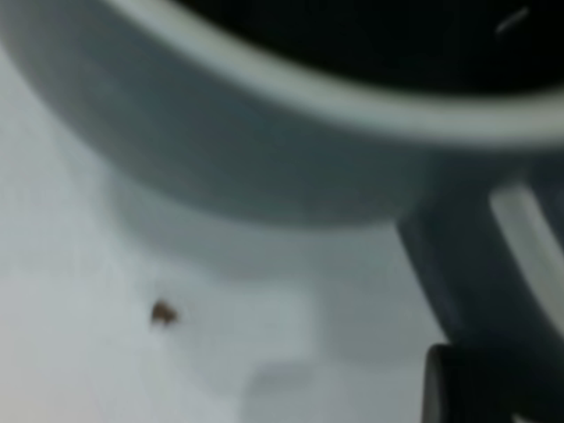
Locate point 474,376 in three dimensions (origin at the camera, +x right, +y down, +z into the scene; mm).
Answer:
(25, 22, 114)

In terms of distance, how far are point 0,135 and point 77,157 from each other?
0.046 feet

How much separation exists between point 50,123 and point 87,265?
0.089 feet

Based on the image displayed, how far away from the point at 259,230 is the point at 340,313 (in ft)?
0.075

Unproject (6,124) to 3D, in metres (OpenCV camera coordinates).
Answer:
(-0.050, -0.016, 0.153)

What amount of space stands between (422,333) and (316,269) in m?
0.025

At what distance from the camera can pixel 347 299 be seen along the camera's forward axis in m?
0.167

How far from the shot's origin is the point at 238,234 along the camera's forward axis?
162 millimetres

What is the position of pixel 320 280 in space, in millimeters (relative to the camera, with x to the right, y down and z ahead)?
(8, 13, 166)

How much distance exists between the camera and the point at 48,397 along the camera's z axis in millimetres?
155

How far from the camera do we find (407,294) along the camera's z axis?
0.557 ft

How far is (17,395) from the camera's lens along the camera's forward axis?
0.506 ft

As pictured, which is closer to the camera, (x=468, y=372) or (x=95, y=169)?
(x=468, y=372)

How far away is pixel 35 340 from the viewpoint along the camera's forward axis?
155mm

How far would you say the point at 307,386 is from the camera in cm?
16.5

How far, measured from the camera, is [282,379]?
16.4cm

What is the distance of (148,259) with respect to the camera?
159mm

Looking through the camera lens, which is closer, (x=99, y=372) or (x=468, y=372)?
(x=468, y=372)

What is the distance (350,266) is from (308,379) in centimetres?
2.3
